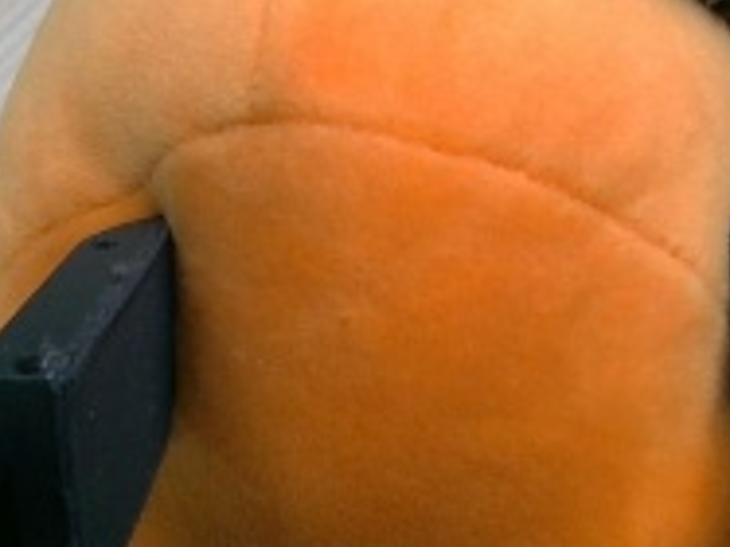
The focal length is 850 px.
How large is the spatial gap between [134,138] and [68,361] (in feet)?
0.097

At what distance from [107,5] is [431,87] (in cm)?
3.6

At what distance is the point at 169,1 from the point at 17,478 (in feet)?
0.152

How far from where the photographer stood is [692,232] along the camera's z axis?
0.082 metres

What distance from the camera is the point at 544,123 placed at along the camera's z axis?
7.6 centimetres

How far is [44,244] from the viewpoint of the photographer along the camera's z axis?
94mm

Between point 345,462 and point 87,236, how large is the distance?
0.120ft

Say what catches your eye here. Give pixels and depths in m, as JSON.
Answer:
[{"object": "orange plush ball", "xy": [439, 236], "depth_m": 0.077}]

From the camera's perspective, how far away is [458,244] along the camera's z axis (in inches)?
3.03

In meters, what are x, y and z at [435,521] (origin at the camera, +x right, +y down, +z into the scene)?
(0.007, 0.024, 0.083)

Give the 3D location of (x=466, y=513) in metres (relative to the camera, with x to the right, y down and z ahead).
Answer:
(0.010, 0.023, 0.082)

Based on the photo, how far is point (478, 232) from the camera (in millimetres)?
77

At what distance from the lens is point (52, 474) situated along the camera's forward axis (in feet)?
0.213

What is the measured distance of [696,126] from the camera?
0.267ft

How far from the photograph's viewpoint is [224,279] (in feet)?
0.277
